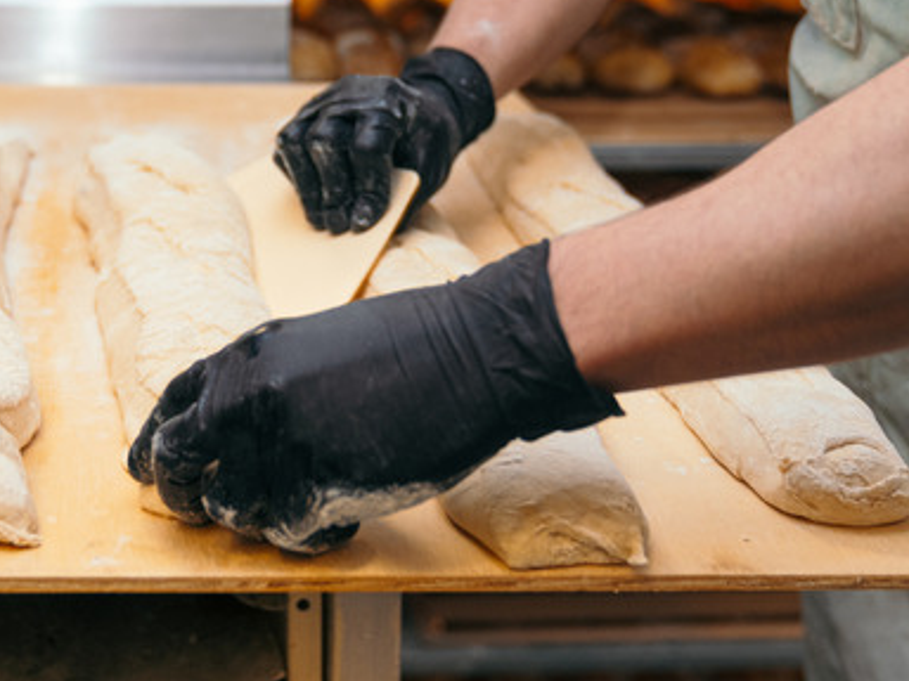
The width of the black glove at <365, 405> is 3.8 in.
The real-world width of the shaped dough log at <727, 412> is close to 3.4 in.
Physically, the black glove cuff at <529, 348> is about 3.3 in in length.
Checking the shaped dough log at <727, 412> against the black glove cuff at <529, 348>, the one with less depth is the black glove cuff.
